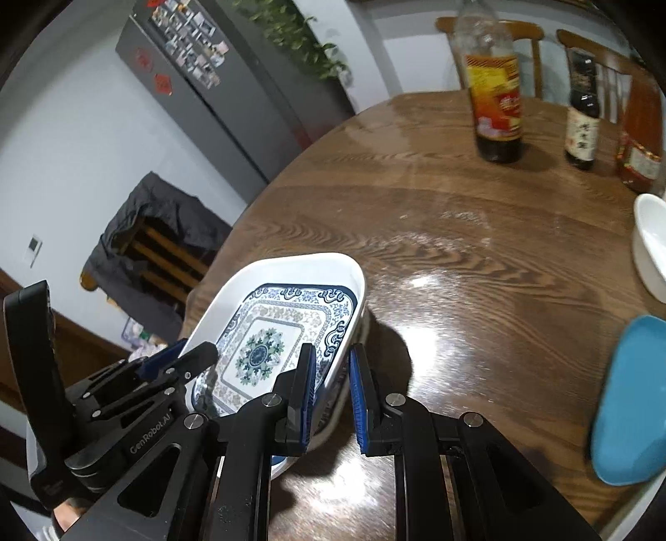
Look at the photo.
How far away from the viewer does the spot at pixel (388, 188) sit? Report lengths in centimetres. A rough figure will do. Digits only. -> 29
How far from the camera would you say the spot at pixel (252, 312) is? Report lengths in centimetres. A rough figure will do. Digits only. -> 19
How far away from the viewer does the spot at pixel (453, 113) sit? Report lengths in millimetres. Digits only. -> 322
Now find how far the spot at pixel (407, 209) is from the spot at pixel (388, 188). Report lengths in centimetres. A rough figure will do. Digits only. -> 5
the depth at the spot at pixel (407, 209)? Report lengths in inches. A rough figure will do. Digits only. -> 10
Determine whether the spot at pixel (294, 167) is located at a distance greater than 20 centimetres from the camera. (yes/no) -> yes
